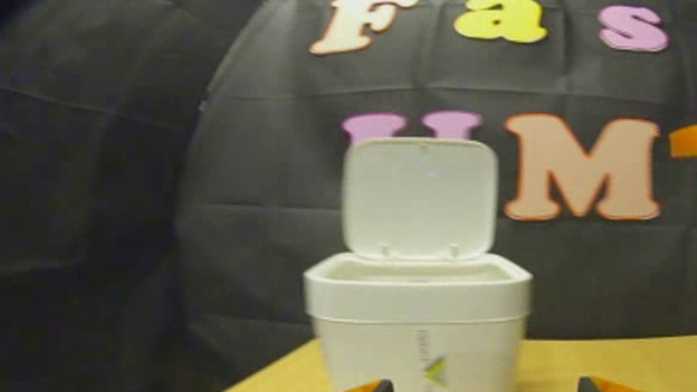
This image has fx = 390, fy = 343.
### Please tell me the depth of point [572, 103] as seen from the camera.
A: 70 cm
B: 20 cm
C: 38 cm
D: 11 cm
A

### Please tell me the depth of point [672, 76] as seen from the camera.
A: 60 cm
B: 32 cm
A

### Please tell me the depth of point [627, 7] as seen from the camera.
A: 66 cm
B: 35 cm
A

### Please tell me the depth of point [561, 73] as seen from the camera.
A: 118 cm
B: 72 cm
B

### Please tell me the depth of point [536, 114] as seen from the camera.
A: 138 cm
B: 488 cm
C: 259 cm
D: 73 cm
D

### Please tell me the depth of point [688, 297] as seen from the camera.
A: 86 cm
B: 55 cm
B

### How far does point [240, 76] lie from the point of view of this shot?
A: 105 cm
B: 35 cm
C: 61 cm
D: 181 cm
A

